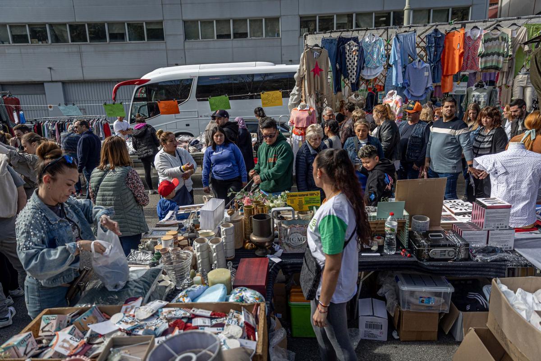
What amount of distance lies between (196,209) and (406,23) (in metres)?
8.09

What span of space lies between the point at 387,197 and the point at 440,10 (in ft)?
56.0

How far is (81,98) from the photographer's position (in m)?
17.5

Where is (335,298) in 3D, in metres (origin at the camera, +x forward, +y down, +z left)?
(2.05, 0.71, -0.39)

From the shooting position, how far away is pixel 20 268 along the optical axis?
12.0ft

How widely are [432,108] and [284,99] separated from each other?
521 centimetres

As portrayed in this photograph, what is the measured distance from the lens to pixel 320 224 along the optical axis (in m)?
1.93

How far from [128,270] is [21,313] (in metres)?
2.17

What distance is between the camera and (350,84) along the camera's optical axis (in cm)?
743

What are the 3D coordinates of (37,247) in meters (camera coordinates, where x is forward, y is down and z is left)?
(1.93, 0.38, 1.33)

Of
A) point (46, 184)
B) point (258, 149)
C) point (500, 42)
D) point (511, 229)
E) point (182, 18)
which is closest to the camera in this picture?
point (46, 184)

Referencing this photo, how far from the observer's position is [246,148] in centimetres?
655

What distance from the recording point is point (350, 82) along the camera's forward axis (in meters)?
7.36

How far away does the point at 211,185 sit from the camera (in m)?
4.96

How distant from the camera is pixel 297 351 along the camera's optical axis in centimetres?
279

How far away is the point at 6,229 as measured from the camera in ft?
11.0

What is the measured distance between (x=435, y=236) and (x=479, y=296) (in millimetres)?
692

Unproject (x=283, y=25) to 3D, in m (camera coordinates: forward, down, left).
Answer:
(16.83, -7.71, -0.64)

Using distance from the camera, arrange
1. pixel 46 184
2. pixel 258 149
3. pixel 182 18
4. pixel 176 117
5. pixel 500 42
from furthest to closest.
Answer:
pixel 182 18, pixel 176 117, pixel 500 42, pixel 258 149, pixel 46 184

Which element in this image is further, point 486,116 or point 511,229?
point 486,116

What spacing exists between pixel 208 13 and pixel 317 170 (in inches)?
671

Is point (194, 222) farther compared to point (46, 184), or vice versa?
point (194, 222)

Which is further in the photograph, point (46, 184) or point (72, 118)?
point (72, 118)
